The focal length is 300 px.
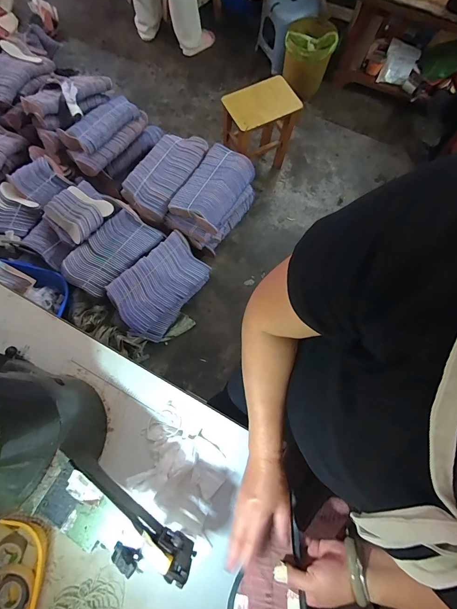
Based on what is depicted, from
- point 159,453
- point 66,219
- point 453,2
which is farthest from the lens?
point 453,2

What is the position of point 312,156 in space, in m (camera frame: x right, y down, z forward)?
(0.485, -0.870, 1.772)

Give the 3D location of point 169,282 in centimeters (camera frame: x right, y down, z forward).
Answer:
(-24.9, -9.5, 125.6)

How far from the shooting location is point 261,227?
1625 millimetres

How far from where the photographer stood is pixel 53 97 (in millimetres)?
1407

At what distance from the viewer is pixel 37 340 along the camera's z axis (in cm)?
68.1

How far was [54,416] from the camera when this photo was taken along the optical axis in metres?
0.450

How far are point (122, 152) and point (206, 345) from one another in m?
1.020

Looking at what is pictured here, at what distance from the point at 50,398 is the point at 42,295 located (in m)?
1.060

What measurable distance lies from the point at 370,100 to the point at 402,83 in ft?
0.559

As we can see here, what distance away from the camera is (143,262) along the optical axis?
123.7 centimetres

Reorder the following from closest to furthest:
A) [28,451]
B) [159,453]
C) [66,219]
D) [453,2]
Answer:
[28,451] → [159,453] → [66,219] → [453,2]

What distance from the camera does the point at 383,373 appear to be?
0.221 metres

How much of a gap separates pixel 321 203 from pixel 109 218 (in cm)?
112.7

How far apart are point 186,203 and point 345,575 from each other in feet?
4.017

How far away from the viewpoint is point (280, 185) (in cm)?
169.9

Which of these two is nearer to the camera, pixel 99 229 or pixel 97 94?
pixel 99 229

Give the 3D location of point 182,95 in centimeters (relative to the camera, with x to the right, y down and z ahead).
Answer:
(-28.8, -128.9, 182.6)

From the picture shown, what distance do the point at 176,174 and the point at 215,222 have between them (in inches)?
11.05

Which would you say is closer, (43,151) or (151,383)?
(151,383)

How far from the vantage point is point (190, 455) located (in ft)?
1.990

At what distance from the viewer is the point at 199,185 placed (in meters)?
1.287

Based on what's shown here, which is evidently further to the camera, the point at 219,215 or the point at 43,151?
the point at 43,151
